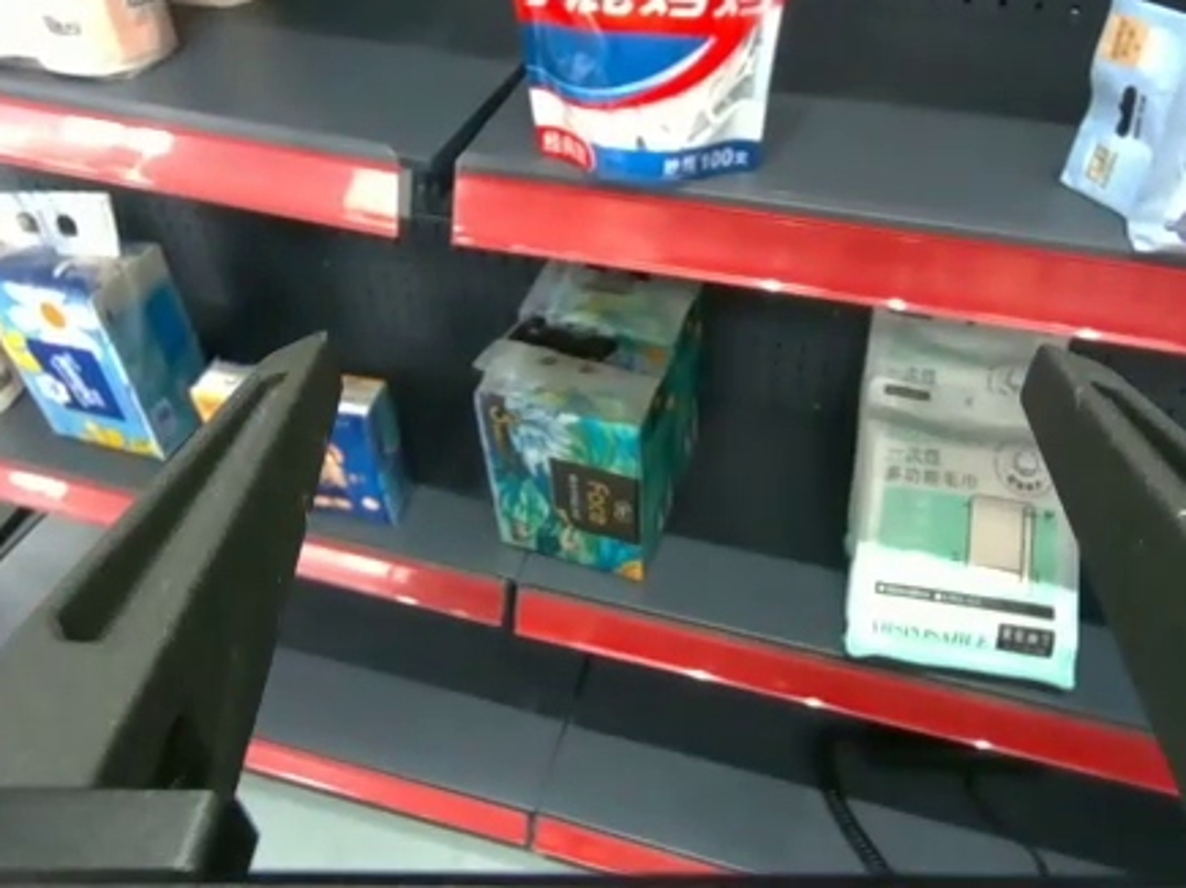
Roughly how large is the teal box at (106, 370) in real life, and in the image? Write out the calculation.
Physical size ≈ 18.6 cm
Endpoints: (60, 253), (140, 453)
Size in pixels = √((140 − 60)² + (453 − 253)²) = 215 px
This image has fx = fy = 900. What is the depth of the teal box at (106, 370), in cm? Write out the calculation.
Depth = focal length × physical size ÷ size in pixels = 900 × 18.6 ÷ 215 = 77.9 cm
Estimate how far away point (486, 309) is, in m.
0.884
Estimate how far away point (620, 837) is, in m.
0.945
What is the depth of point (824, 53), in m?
0.607
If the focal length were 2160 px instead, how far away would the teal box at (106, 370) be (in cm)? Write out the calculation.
Depth = focal length × physical size ÷ size in pixels = 2160 × 18.6 ÷ 215 = 186.9 cm
